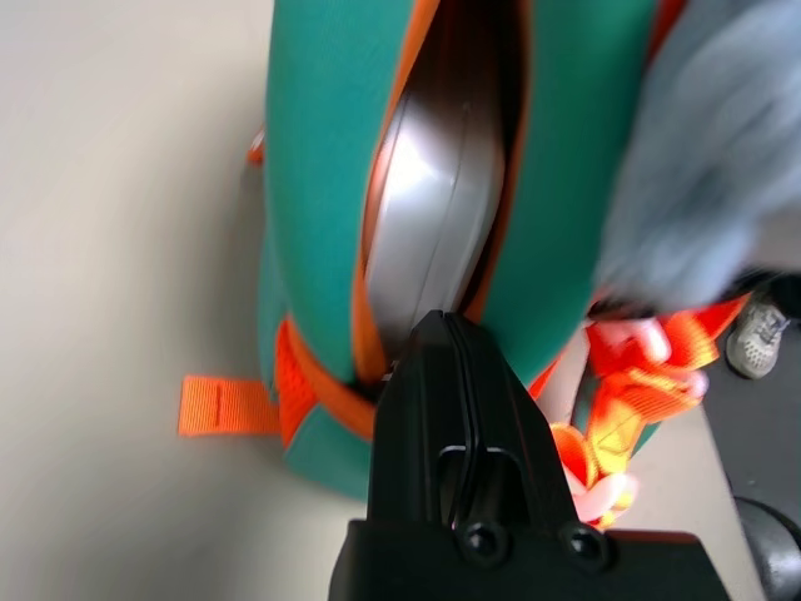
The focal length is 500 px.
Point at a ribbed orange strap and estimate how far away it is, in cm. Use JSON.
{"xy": [218, 406], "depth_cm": 22.5}
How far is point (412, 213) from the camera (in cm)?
11.1
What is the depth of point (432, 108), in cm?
11.7
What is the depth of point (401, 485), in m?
0.076
